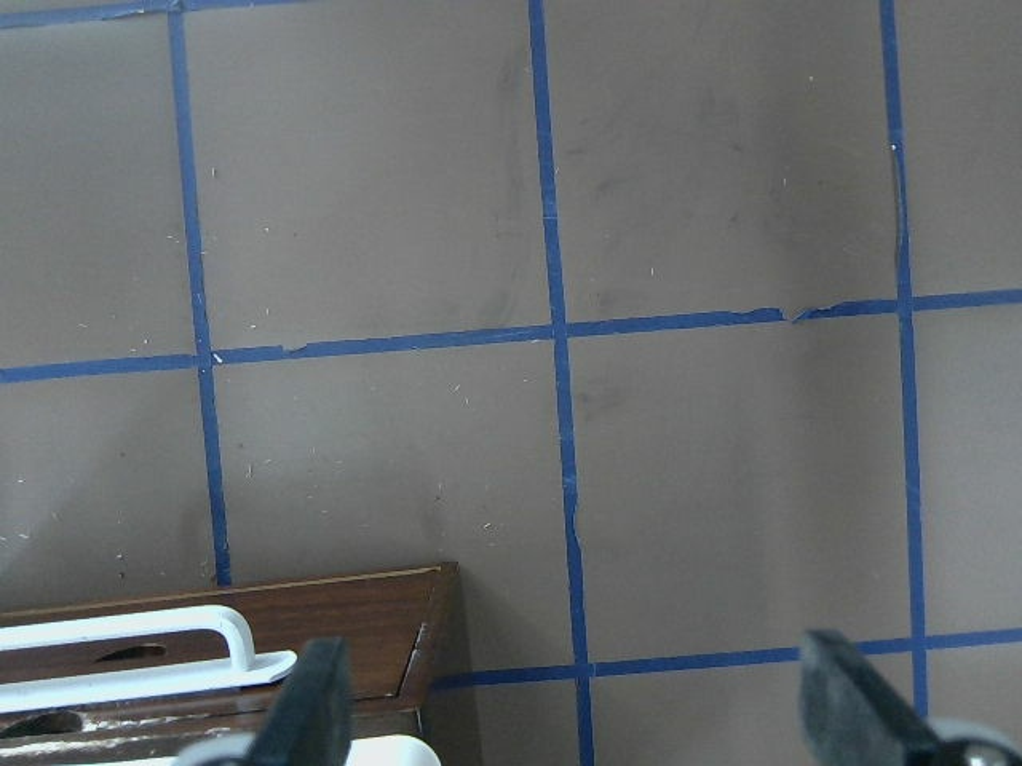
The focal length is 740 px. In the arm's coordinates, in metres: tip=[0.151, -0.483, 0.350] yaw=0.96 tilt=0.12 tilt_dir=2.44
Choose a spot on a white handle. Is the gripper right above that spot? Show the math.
White handle: pixel (246, 669)
Where the gripper would land: (531, 475)
Error right in the image ~ -0.153 m
Error up in the image ~ -0.084 m
Image right, in the arm's axes = (cos(yaw), sin(yaw)) = (cos(0.96), sin(0.96)) = (0.574, 0.819)
Image up, in the arm's axes = (-sin(yaw), cos(yaw)) = (-0.819, 0.574)
Move = error right * image right + error up * image up = -0.153 * (0.574, 0.819) + (-0.084) * (-0.819, 0.574) = (-0.019, -0.174) m
Target = tip + move = (0.151, -0.483) + (-0.019, -0.174) = (0.132, -0.657) m
Length of the move = sqrt((-0.019)**2 + (-0.174)**2) = 0.175 m
Lined up (within 0.02 m)? 0.175 >= 0.02, so no
